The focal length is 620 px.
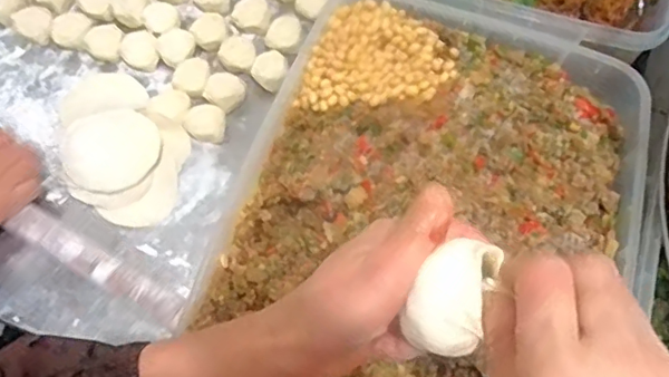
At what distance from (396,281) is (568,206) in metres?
0.26

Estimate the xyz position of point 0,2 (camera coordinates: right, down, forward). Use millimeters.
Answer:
(-371, -206, 684)

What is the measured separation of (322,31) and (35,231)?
32.0 centimetres

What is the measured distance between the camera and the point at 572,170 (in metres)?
0.50

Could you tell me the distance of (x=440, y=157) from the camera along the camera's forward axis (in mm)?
481

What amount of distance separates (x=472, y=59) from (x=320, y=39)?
5.25 inches

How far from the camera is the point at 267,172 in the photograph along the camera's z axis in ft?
1.62

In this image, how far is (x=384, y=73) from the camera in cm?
51.2

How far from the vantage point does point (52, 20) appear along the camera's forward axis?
26.75 inches

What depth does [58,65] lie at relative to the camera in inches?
26.50

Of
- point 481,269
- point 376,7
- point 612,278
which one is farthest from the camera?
point 376,7

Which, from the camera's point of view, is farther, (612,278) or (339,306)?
(339,306)

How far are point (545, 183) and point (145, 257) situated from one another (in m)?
0.37

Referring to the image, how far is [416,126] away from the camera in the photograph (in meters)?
0.49

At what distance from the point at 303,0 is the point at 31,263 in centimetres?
39.5

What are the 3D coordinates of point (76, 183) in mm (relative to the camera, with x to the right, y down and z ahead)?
(-246, -5, 587)

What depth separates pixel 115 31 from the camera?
66.8 centimetres

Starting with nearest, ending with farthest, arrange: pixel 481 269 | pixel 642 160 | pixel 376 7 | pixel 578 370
pixel 578 370, pixel 481 269, pixel 642 160, pixel 376 7

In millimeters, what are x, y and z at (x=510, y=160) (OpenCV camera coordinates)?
(141, -23, 496)

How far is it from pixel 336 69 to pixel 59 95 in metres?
0.33

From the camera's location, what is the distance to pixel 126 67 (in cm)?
66.8

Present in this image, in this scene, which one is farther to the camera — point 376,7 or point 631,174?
point 376,7

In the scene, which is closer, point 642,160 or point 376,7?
point 642,160
